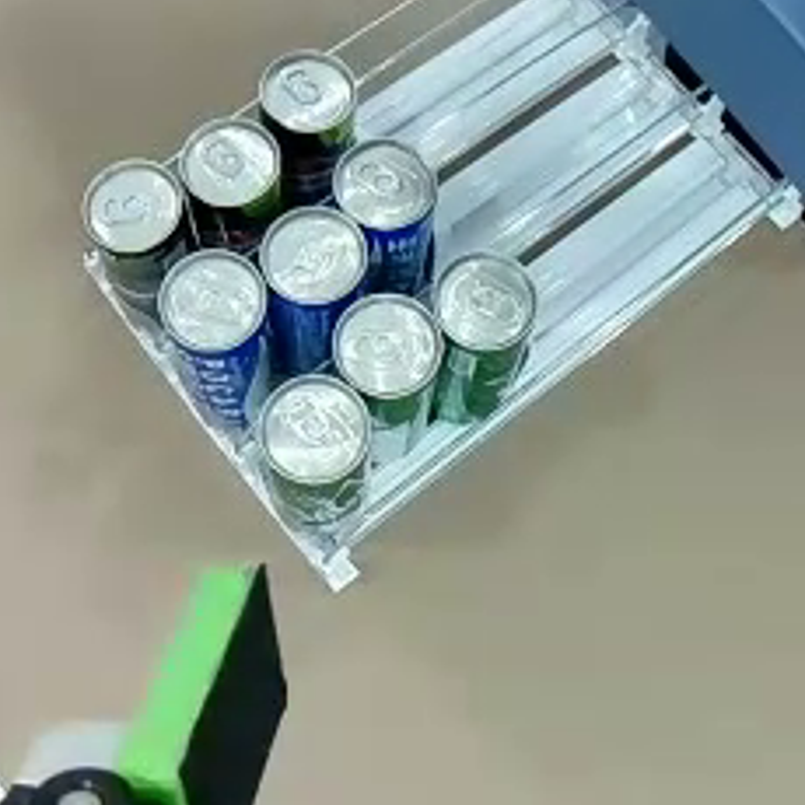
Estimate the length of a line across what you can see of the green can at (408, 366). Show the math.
Actual size ≈ 4.1 cm
Edge pixels: (358, 387), (439, 354)
Apparent size = √((439 − 358)² + (387 − 354)²) = 87 px
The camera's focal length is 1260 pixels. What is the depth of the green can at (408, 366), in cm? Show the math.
Distance from the camera = focal length × actual size / apparent size = 1260 × 4.1 / 87 = 59.4 cm
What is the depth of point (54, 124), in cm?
75.2
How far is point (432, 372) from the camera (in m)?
0.584
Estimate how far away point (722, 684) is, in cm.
68.5
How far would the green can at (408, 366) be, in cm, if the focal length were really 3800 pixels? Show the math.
Distance from the camera = focal length × actual size / apparent size = 3800 × 4.1 / 87 = 179.1 cm
